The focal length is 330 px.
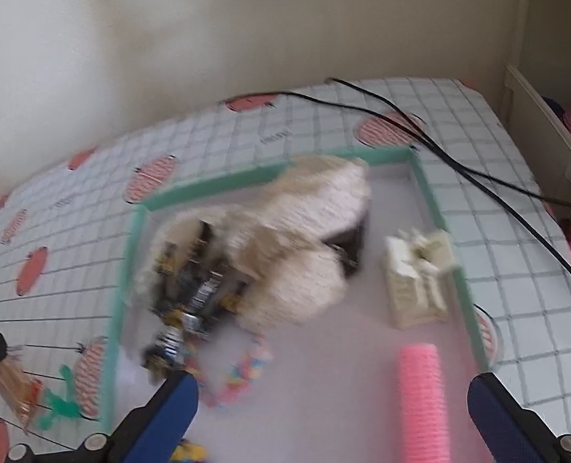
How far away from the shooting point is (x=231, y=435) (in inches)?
6.46

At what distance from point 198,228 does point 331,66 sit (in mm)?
324

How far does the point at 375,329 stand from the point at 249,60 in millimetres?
398

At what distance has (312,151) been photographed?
30.0 centimetres

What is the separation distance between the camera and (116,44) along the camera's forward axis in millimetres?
381

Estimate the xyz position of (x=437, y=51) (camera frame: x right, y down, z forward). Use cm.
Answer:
(19.7, -26.2, 36.9)

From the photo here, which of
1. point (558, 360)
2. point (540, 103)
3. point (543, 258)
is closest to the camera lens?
point (558, 360)

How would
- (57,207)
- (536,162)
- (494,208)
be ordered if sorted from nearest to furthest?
(494,208) < (536,162) < (57,207)

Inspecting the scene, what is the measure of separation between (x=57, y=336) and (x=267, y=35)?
42.8 cm

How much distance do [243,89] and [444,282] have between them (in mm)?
400

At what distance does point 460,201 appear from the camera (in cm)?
22.8

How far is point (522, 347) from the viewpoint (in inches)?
5.98

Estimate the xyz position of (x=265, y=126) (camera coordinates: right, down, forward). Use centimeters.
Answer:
(-2.4, -11.5, 34.4)

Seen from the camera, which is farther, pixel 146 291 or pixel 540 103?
pixel 540 103

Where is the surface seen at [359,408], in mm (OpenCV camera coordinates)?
(39, 97, 157)

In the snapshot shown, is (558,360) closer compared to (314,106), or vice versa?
(558,360)

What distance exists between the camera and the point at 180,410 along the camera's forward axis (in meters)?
0.085

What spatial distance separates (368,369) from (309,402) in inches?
1.55

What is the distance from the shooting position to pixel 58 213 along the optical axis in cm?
37.2

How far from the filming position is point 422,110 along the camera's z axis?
0.308 metres

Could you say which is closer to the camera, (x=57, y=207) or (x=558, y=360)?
(x=558, y=360)

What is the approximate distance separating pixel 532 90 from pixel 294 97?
29.7 centimetres

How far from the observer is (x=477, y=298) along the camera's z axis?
18.0 centimetres
